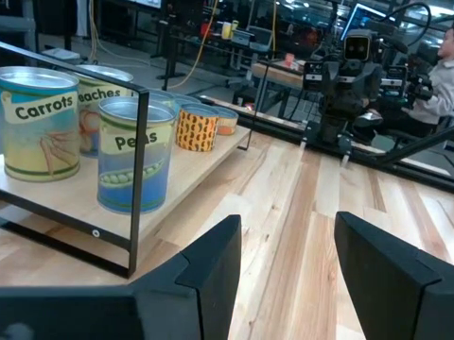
Taken left-right from the claw, the can located at (36,91) is located two hundred twelve millimetres left.
Relative to the jaws, the side-to-side position of the shelf board located at (68,195) is two hundred two millimetres left.
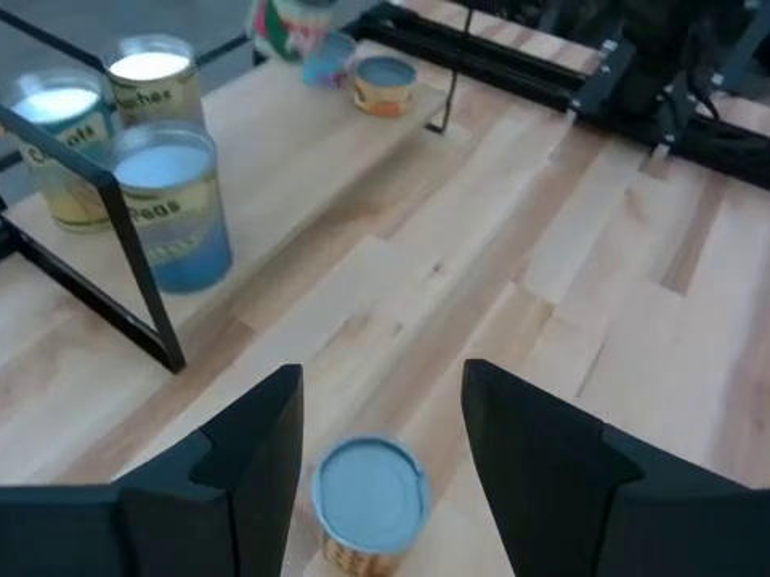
Taken left-right from the claw, the shelf board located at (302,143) is located forty-two millimetres left.
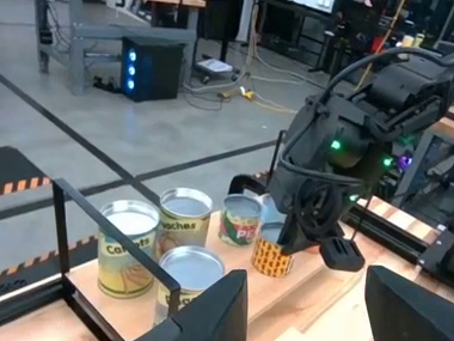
Taken left-right from the claw, the can located at (124,279) is located one hundred eighty-four millimetres left.
